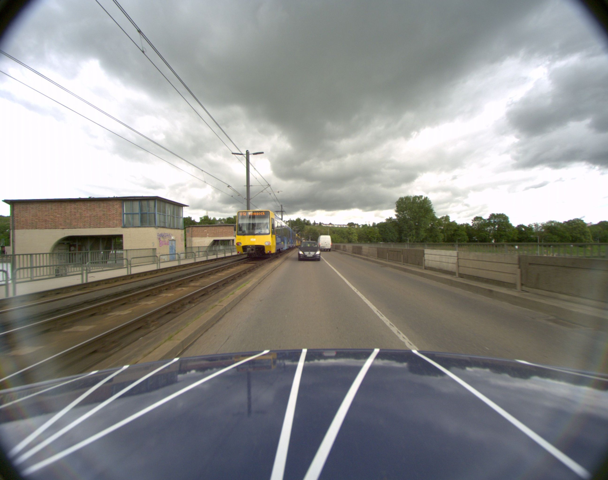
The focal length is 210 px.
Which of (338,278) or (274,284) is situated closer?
(274,284)

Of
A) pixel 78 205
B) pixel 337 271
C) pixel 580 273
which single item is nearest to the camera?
pixel 580 273

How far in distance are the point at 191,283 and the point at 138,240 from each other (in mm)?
13379

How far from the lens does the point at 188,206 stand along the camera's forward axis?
2143 cm

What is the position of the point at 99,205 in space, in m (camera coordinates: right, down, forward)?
(-16.86, -2.97, 17.47)

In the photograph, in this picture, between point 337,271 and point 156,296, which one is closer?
point 156,296

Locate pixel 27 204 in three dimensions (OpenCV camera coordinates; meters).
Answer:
(-22.84, -3.15, 17.55)

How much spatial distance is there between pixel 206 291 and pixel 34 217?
22280mm

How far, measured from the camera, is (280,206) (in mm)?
47057

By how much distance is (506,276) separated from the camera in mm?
5537

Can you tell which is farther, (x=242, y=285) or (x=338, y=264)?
(x=338, y=264)

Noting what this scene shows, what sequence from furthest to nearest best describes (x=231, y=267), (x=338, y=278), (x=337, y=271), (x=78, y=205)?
(x=78, y=205)
(x=231, y=267)
(x=337, y=271)
(x=338, y=278)

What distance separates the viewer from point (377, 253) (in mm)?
15681

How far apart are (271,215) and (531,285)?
12.8 meters

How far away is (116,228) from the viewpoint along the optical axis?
687 inches

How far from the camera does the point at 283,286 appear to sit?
8.02 metres

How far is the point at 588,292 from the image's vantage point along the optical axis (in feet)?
12.8

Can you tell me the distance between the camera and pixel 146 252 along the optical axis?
17322 mm

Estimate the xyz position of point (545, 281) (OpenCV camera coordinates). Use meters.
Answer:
(5.18, 0.85, 4.60)

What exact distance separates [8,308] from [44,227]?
18742 millimetres

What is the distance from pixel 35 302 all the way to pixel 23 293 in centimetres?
327

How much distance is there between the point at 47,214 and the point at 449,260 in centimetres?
2832

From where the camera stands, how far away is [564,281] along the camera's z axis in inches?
168
